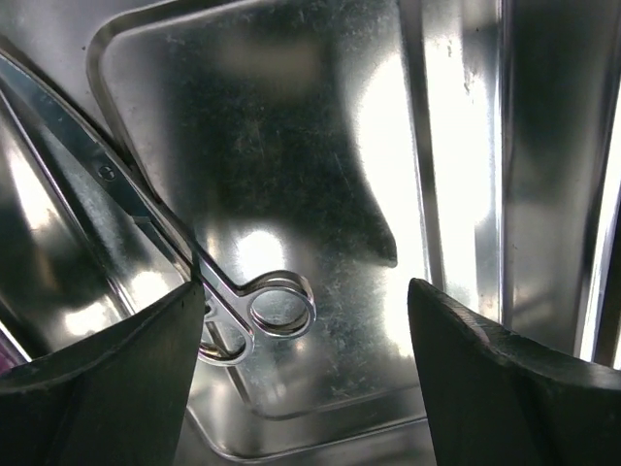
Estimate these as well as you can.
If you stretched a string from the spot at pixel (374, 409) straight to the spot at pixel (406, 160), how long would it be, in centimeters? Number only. 12.5
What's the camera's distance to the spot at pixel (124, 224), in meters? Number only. 0.141
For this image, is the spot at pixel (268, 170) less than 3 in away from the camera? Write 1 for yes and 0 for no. 0
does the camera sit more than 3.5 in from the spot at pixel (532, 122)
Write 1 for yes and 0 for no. 1
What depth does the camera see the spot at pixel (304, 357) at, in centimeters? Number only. 18.0
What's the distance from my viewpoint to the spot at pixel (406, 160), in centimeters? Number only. 14.0
